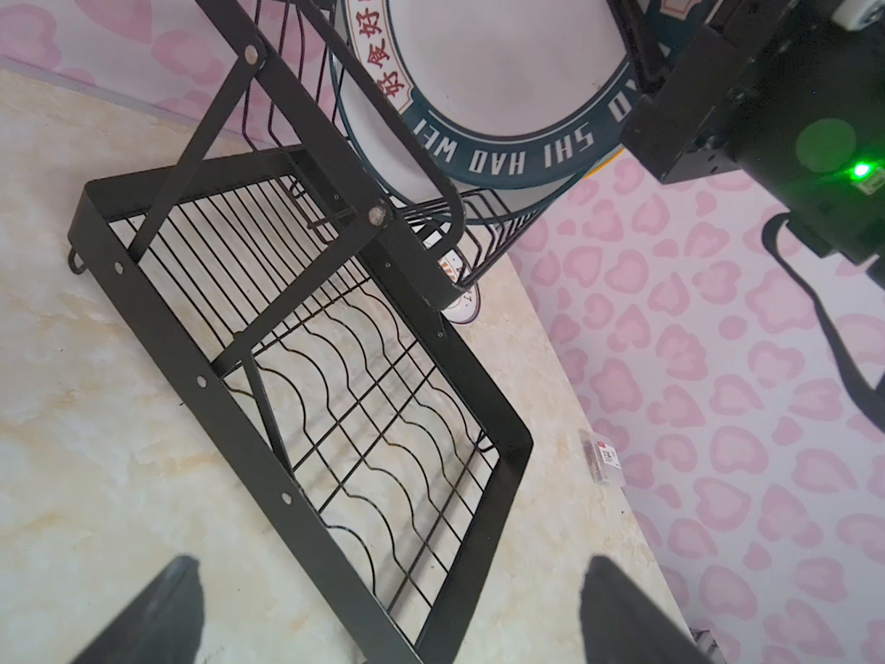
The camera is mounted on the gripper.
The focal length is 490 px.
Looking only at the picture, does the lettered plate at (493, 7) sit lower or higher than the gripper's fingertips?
higher
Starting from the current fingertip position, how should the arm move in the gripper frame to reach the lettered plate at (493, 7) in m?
right by 0.066m, up by 0.106m, forward by 0.262m
